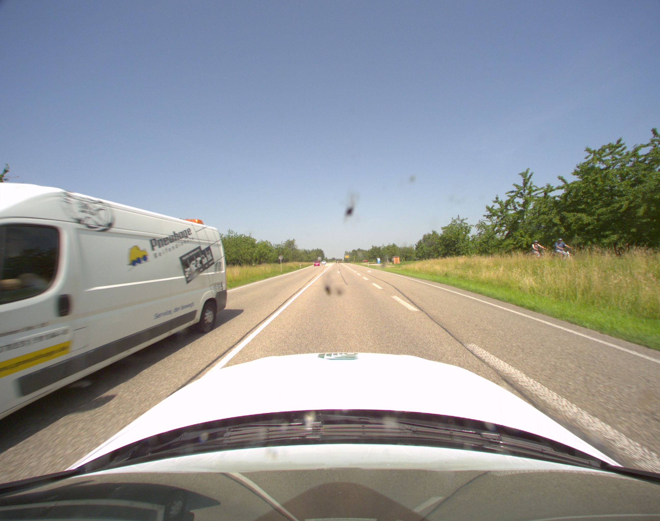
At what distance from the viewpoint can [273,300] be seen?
403 inches

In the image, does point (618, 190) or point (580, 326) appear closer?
point (580, 326)

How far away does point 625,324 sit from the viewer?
196 inches

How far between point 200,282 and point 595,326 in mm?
8226

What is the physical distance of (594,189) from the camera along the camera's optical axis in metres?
16.7

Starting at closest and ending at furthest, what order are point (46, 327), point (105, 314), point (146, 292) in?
point (46, 327)
point (105, 314)
point (146, 292)

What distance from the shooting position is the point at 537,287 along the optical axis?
10252 millimetres

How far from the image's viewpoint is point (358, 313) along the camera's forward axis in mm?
7122

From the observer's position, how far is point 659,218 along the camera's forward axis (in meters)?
14.7

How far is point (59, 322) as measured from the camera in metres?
2.55

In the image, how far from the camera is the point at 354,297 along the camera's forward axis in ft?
34.0

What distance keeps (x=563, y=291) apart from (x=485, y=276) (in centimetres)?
553

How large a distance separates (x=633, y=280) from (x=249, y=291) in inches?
582

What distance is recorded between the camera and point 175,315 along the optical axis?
14.3 ft

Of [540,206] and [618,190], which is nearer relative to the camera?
[618,190]

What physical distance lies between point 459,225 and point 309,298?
3959 centimetres

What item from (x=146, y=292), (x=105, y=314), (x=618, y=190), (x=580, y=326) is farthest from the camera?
(x=618, y=190)

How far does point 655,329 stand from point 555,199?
898 inches

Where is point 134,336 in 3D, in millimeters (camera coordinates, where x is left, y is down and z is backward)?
(2783, 1057, -3427)

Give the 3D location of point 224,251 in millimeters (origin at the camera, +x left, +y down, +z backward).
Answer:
(2899, -206, -6505)

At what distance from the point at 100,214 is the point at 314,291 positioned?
981cm

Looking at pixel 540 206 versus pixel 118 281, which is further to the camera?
pixel 540 206

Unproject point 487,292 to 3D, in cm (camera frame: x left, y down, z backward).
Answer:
(-615, 133, -994)
